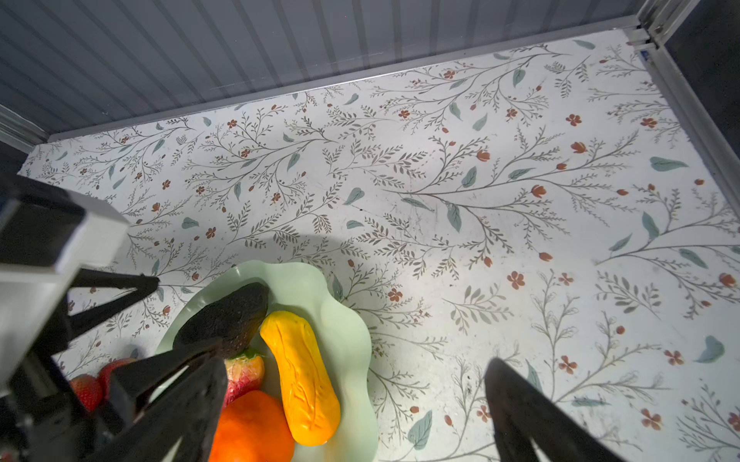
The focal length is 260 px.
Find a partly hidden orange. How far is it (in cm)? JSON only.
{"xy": [253, 437], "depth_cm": 21.2}
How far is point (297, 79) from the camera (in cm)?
48.3
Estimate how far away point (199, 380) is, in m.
0.08
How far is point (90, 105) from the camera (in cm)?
53.7
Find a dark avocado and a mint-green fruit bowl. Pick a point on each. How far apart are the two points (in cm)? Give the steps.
Dark avocado: at (229, 320), depth ≈ 24.4 cm
Mint-green fruit bowl: at (296, 283), depth ≈ 27.2 cm
Difference across the image ≈ 6.2 cm
Depth difference = 27.2 − 24.4 = 2.8 cm
Straight-line distance = √(difference across the image² + depth difference²) = √(6.2² + 2.8²) = 6.8 cm
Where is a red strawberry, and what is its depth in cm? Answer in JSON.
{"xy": [86, 385], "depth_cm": 27.3}
